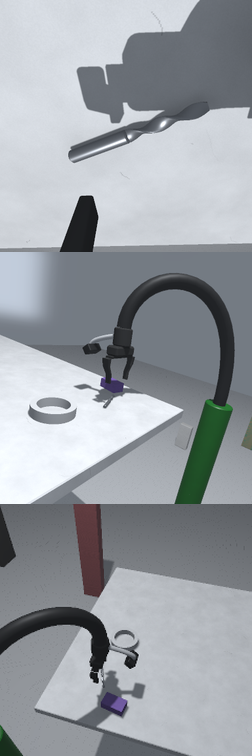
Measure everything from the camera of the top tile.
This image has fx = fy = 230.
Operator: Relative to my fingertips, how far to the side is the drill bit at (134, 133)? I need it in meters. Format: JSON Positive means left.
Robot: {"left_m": 0.024}
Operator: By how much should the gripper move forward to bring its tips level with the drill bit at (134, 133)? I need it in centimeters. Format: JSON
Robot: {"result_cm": 5.4}
